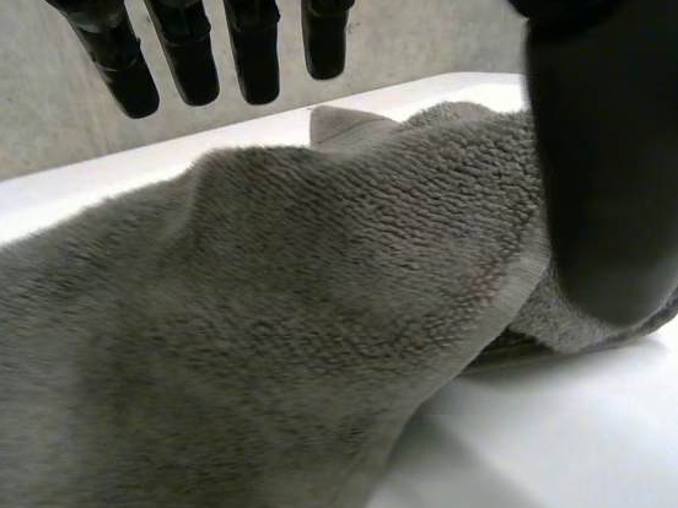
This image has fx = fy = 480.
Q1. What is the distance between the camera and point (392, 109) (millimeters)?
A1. The camera is 712mm from point (392, 109).

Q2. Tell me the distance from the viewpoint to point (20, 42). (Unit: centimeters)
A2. 54.0cm or so.

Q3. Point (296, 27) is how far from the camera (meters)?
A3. Somewhere near 0.720m.

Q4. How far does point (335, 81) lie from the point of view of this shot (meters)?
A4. Approximately 0.789m.

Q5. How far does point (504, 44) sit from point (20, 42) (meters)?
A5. Close to 0.861m.

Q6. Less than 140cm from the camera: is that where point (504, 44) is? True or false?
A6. True.

